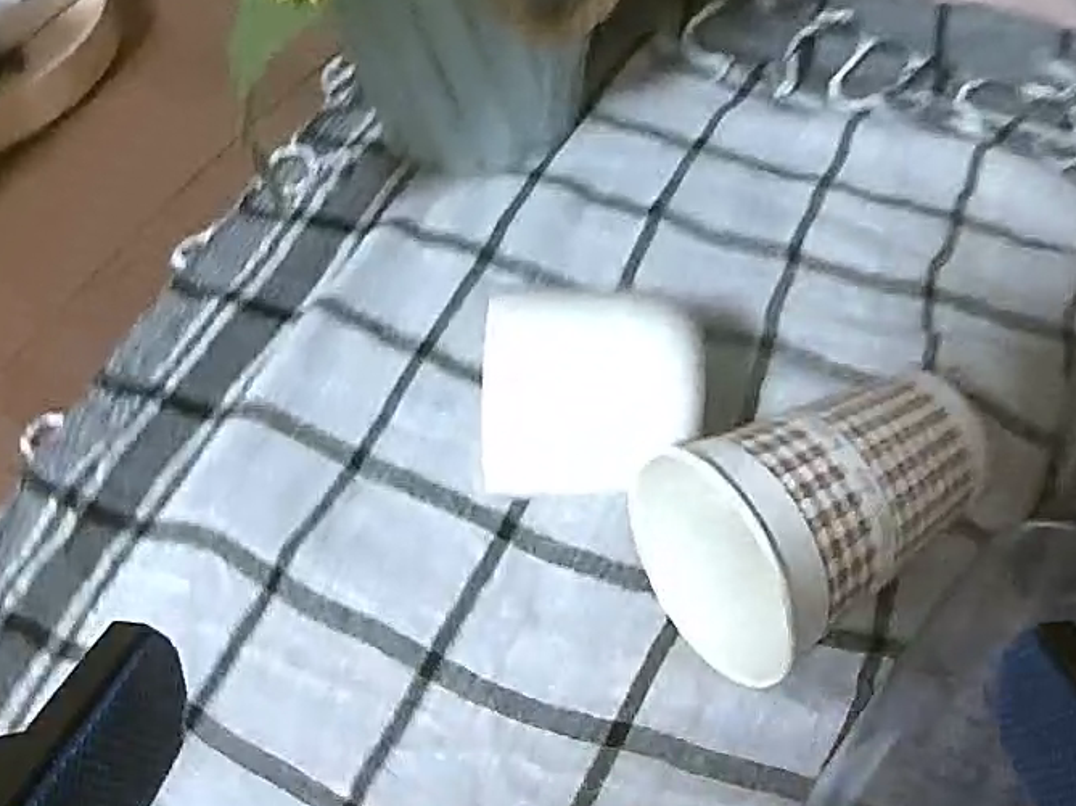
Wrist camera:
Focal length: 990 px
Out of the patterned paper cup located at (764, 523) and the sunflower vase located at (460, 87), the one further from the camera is the sunflower vase.
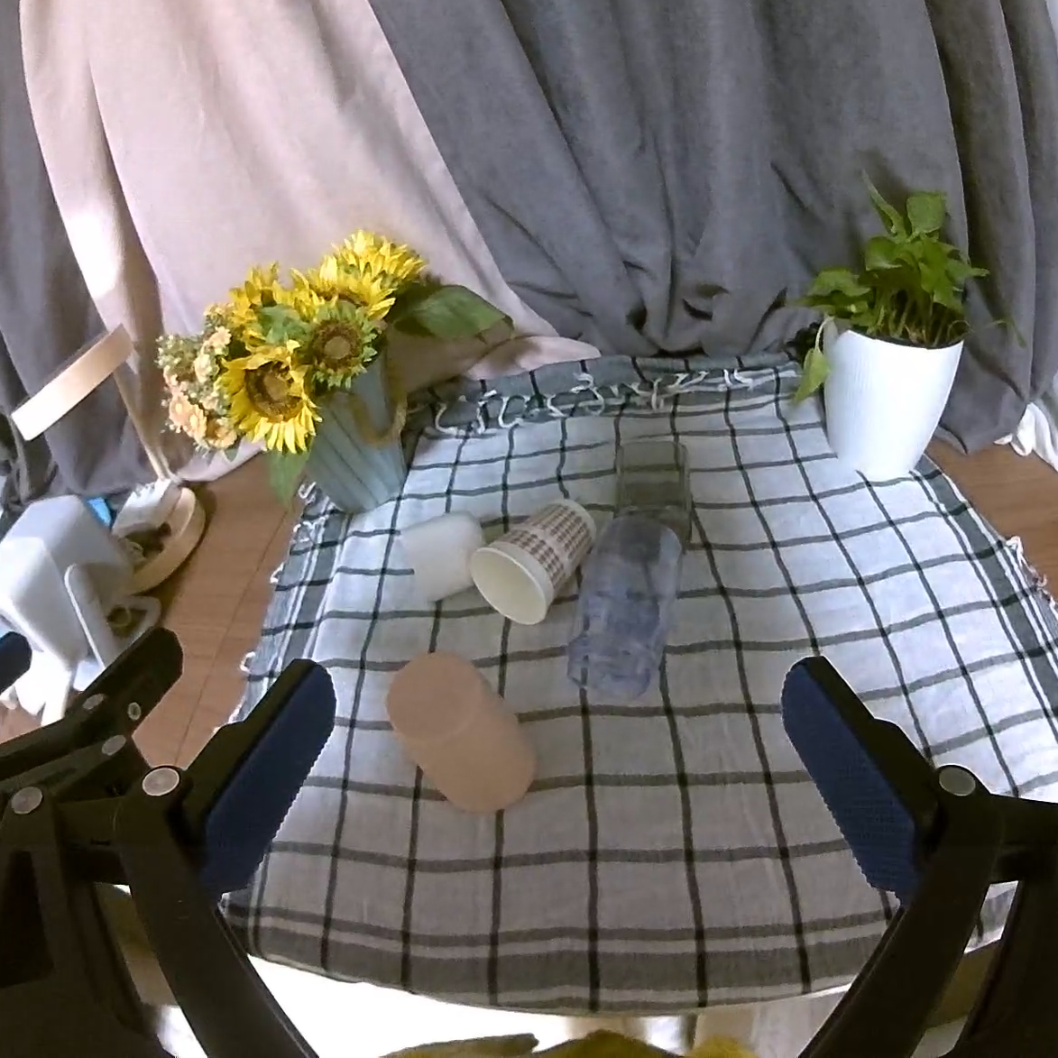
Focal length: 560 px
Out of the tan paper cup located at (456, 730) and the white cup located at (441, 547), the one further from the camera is the white cup.
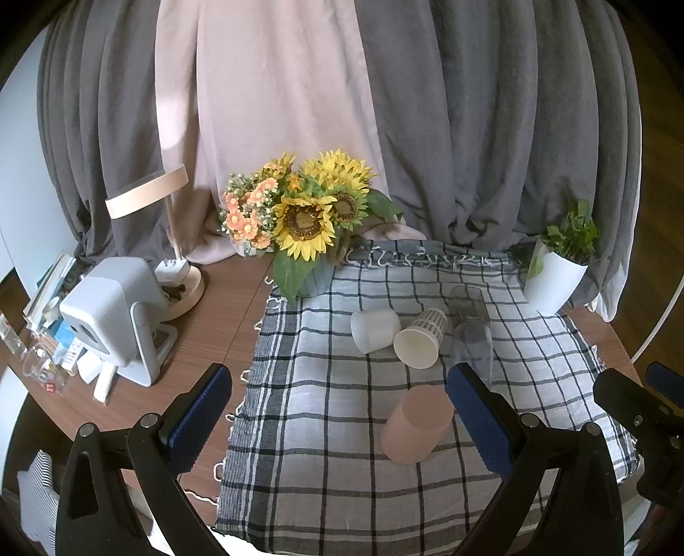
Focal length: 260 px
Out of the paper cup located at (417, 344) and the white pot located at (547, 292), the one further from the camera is the white pot.
